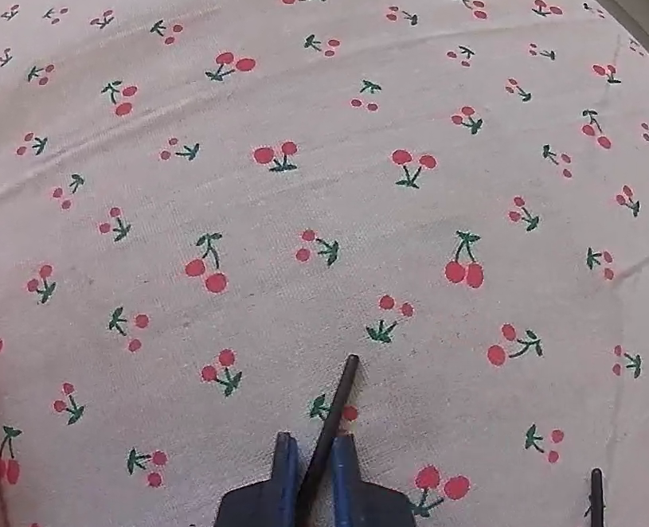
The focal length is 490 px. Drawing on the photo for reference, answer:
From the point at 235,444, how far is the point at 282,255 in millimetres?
55

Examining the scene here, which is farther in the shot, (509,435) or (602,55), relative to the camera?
(602,55)

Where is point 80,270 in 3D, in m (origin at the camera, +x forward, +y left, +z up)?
(0.139, 0.075, 0.000)

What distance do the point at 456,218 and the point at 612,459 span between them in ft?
0.291

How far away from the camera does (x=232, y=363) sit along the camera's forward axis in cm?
13.0

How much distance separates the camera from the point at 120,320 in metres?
0.134

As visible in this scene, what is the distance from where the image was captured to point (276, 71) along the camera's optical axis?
6.62 inches

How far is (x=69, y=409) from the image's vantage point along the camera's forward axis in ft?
0.404

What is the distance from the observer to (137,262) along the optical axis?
14.0 centimetres

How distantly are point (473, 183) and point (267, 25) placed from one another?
0.099 meters

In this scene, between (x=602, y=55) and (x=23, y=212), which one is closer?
(x=23, y=212)

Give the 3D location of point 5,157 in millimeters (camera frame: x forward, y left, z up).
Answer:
(155, 119, 44)

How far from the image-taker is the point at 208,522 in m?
0.113

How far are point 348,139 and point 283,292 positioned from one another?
56mm

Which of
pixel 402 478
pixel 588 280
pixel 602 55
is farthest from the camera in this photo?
pixel 602 55

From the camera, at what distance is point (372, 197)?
0.492 feet

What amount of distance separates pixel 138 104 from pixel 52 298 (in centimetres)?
7.4

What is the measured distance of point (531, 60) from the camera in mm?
180

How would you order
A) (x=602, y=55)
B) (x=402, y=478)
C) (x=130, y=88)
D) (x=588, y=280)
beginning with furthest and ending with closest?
1. (x=602, y=55)
2. (x=130, y=88)
3. (x=588, y=280)
4. (x=402, y=478)

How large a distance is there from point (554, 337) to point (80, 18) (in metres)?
0.222

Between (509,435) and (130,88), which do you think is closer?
(509,435)

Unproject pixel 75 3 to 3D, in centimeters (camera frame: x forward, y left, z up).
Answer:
(18.2, 11.1, 12.4)

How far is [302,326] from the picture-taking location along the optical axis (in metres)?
0.134
